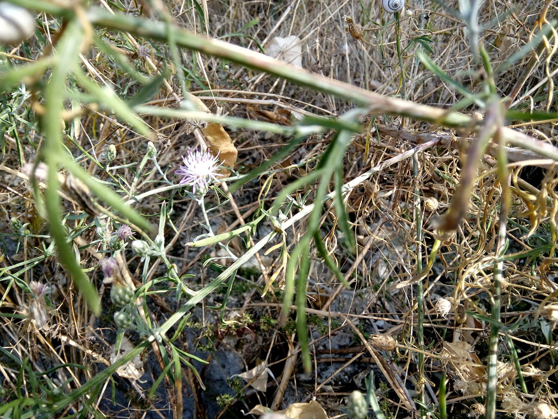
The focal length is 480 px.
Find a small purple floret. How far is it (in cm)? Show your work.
Location: (199, 170)
Edge pixels: (186, 184), (211, 154)
Size in the image = sqrt((211 - 186)^2 + (184 - 154)^2) = 39 px
Real size ≈ 1.7 cm
Distance from the camera = focal length * real size / size in the image = 480 * 1.7 / 39 = 20.9 cm
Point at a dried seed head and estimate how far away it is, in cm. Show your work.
Location: (38, 305)
Edge pixels: (36, 281), (39, 328)
Size in the image = sqrt((39 - 36)^2 + (328 - 281)^2) = 47 px
Real size ≈ 2.0 cm
Distance from the camera = focal length * real size / size in the image = 480 * 2.0 / 47 = 20.4 cm
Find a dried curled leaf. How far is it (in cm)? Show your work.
Location: (217, 140)
Edge pixels: (190, 94), (230, 173)
Size in the image = sqrt((230 - 190)^2 + (173 - 94)^2) = 89 px
Real size ≈ 4.8 cm
Distance from the camera = focal length * real size / size in the image = 480 * 4.8 / 89 = 25.9 cm
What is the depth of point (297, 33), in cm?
34.2
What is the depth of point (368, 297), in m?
0.273
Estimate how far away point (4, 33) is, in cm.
10.7
